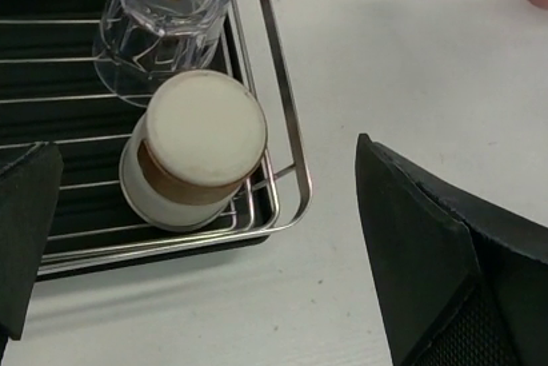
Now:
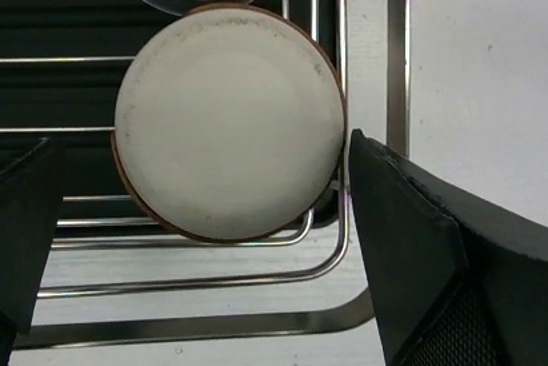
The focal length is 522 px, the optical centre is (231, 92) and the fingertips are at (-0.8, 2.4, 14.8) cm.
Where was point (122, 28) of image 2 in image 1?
[105, 128]
